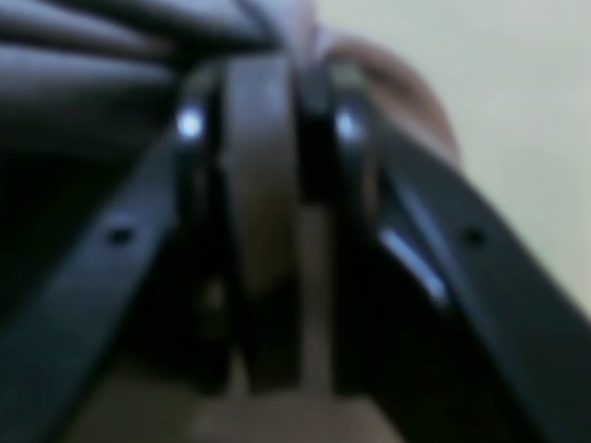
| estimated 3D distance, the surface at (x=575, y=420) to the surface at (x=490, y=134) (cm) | 27.7 |
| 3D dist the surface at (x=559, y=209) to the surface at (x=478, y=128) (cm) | 4.6 |
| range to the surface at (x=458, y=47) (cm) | 34.1 |
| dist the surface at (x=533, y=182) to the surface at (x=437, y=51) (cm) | 6.9 |
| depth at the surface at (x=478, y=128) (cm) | 32.6 |
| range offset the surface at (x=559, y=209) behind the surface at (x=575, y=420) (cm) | 25.6 |
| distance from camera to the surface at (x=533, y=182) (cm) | 31.9 |
